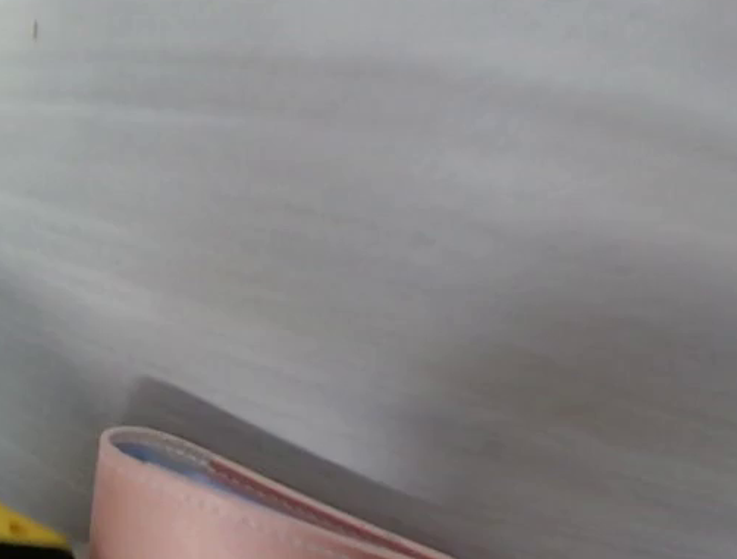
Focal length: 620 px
In camera coordinates, the spot at pixel (338,167) has a depth of 0.115 m.
Comparing the spot at pixel (16,267) with the spot at pixel (379,452), the object at greater depth is the spot at pixel (16,267).
The depth of the spot at pixel (576,128) is 0.100 m.
The distance of the spot at pixel (445,465) from the spot at pixel (160,517) is about 0.056 m.
The spot at pixel (160,517) lies at roughly 0.110 m from the camera.
The spot at pixel (445,465) is at a depth of 0.107 m.
Seen from the camera, the spot at pixel (215,304) lies at a depth of 0.124 m.
